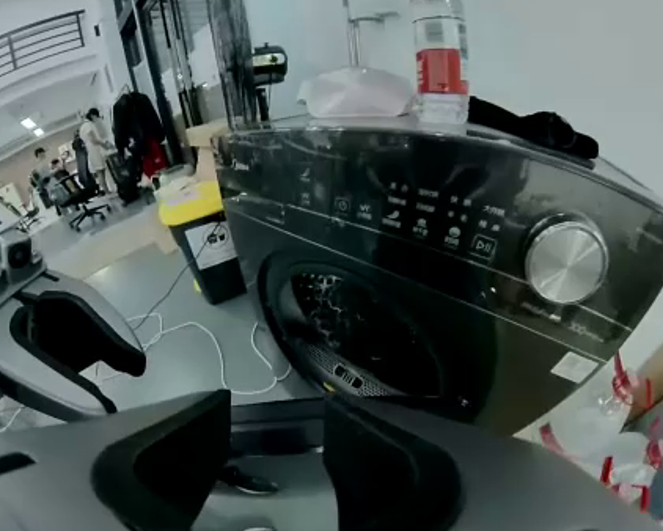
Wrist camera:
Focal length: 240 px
Point (214, 358) sits 89 cm from the camera.
The distance between the lens and the dark washing machine seen at (435, 277) is 23 cm.
The distance between the lens and point (212, 173) is 137 cm.
Measured from the camera, point (126, 209) is 258 cm away.
Between point (225, 270) and point (194, 415), the one that lies farther from the camera is point (225, 270).
